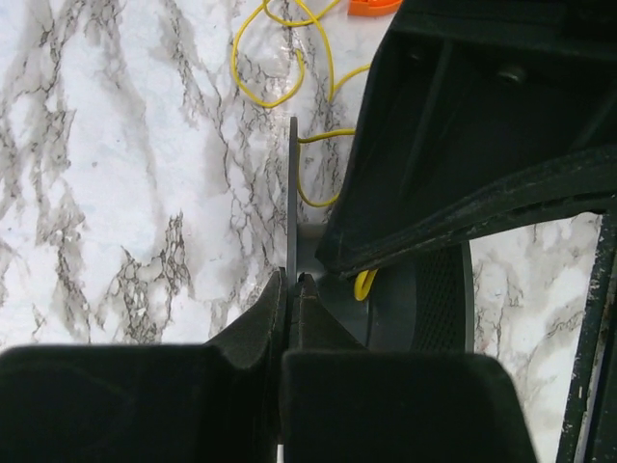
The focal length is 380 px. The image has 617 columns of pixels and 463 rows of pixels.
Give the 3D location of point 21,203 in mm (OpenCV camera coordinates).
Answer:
(-243, -28, 313)

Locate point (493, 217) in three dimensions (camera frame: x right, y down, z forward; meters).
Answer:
(0.050, -0.005, 0.102)

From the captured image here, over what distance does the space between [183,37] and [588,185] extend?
1.067 ft

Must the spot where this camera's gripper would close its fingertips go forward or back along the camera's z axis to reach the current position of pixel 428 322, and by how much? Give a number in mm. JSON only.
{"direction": "forward", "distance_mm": 38}

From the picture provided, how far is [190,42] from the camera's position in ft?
1.03

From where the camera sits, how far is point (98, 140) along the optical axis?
314mm

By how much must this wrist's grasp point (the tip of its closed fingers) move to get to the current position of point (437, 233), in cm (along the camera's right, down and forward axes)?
(4.3, -1.9, -4.0)

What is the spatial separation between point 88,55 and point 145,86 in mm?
52

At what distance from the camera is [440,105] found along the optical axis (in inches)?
4.03

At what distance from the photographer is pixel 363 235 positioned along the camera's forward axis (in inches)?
4.88

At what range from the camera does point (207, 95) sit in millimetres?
317

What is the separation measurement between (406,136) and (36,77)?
33.5 centimetres

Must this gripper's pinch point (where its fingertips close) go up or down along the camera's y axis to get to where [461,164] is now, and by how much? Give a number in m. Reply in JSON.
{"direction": "up", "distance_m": 0.038}

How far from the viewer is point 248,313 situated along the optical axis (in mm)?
103

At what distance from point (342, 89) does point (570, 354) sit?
1.059ft

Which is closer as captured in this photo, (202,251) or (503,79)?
(503,79)

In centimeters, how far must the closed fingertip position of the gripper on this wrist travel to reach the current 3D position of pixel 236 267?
18.7

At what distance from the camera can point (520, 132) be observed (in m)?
0.09

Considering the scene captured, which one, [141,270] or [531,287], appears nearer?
[141,270]

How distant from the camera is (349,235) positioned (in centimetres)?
12.8

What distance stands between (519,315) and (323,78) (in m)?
0.28

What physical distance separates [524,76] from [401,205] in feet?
0.15

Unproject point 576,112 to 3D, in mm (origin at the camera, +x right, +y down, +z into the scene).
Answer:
(60, -28, 84)

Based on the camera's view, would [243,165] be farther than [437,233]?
Yes

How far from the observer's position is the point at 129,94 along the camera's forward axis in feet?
1.03
